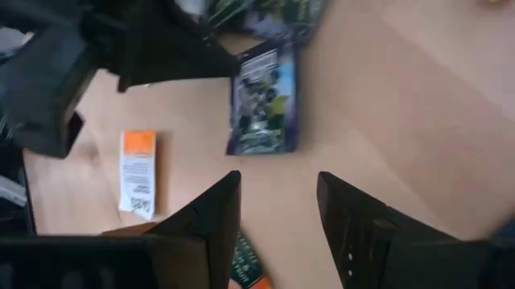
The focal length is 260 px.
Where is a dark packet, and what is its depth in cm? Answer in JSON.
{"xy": [263, 95], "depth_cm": 17.1}
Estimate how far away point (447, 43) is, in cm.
11.8
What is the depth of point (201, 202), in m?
0.08
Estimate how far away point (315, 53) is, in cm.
15.6
